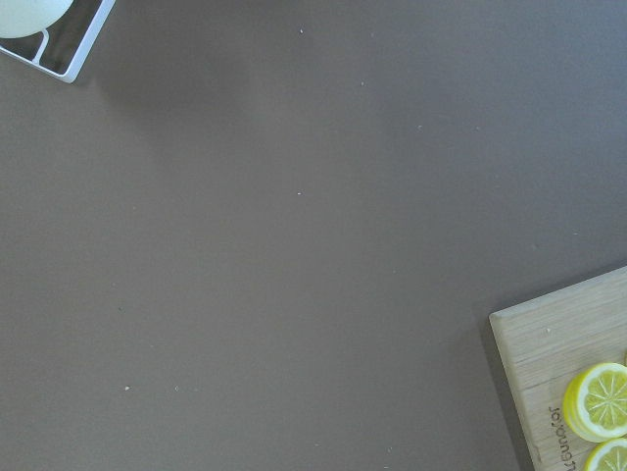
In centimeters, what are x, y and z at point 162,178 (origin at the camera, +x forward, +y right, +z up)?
(35.9, -11.9, 4.7)

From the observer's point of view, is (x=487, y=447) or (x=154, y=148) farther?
(x=487, y=447)

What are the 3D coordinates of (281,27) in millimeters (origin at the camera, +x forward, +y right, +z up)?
(371, -26, 171)

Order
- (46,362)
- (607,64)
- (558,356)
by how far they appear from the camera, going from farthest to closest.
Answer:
(607,64) > (558,356) > (46,362)

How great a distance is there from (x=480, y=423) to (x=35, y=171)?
16.14 inches

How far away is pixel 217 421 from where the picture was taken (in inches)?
14.12

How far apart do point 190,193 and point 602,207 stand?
351mm

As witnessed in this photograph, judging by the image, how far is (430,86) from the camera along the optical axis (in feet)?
1.26

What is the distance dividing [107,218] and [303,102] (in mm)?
180

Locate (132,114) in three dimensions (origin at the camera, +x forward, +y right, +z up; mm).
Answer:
(357, -142, 97)

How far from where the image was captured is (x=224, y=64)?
1.200 ft

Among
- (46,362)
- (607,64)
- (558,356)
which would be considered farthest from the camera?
(607,64)

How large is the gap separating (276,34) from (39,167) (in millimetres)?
213

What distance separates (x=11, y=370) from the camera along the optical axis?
34.4 centimetres

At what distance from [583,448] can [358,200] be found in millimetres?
275

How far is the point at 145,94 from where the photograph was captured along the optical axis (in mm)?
359

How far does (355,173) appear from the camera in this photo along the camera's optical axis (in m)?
0.38

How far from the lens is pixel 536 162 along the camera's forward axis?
1.285ft

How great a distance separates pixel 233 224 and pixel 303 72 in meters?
0.14

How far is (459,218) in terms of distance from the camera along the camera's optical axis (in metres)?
0.38

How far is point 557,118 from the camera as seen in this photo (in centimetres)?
39.5

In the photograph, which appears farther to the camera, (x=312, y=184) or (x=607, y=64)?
(x=607, y=64)
